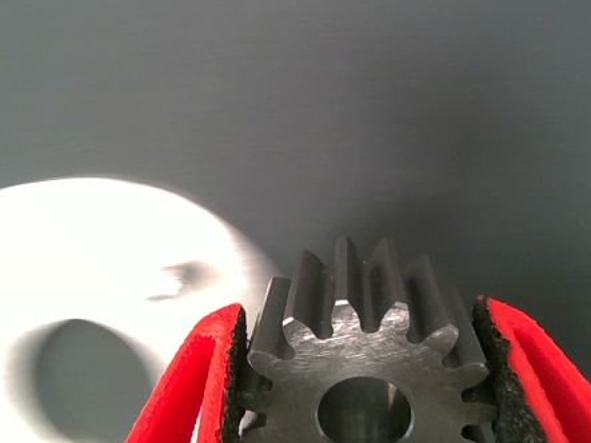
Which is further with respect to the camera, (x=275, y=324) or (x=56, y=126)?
(x=56, y=126)

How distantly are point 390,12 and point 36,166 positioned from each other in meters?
0.113

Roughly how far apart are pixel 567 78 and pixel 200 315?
12.5 centimetres

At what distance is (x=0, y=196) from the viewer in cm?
15.2

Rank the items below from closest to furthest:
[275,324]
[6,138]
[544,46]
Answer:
1. [275,324]
2. [544,46]
3. [6,138]

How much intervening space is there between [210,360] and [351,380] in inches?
0.96

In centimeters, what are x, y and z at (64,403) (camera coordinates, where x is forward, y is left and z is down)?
(17.4, 7.6, 6.0)

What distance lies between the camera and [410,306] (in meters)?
0.085

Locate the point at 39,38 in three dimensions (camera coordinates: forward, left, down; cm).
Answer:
(14.8, 7.4, -5.3)

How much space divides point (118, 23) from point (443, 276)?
0.377 feet

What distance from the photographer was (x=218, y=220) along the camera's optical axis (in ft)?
0.490

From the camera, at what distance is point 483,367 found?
7.7 centimetres

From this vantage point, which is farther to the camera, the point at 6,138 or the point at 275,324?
the point at 6,138

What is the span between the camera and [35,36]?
5.82 inches

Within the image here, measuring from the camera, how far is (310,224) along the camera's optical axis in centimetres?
15.3

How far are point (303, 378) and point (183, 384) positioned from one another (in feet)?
0.059

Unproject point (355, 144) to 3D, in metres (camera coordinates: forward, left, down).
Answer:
(0.147, -0.017, -0.022)

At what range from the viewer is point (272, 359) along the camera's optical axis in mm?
78

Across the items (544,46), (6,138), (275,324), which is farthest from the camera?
(6,138)

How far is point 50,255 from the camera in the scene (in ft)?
0.509

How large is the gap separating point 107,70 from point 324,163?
6.8 centimetres

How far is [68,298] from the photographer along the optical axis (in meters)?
0.158
